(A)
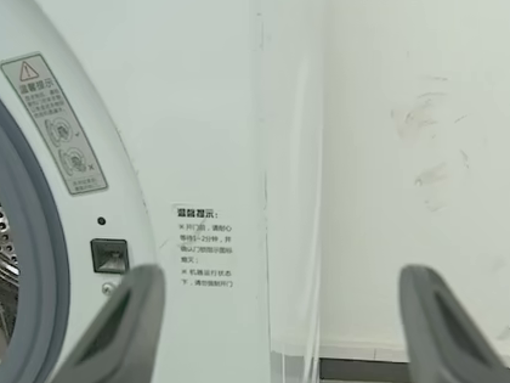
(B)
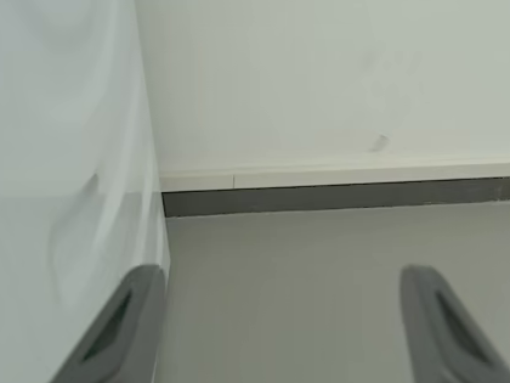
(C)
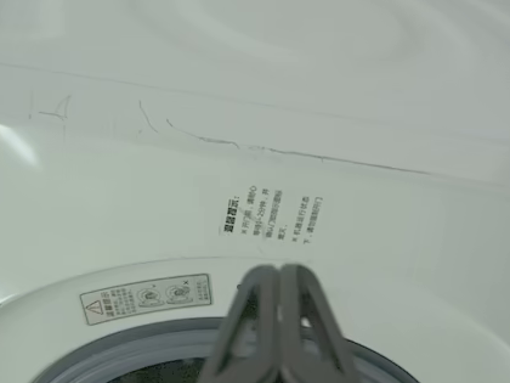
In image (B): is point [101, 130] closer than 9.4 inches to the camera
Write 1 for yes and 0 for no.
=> 0
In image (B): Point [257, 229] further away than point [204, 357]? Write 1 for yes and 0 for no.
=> 1
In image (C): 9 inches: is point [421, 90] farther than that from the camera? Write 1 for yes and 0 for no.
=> 1
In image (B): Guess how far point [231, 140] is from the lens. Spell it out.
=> thirty-four inches
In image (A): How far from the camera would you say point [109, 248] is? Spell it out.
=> fifteen inches
